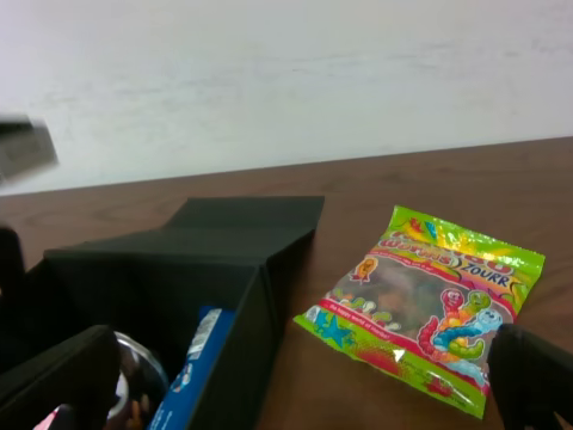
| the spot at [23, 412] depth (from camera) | 6.5 cm. |
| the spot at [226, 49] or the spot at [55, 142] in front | The spot at [226, 49]. |
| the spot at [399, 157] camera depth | 58.4 cm. |
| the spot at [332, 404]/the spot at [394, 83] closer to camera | The spot at [332, 404]. |
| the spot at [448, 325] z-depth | 27.1 cm. |
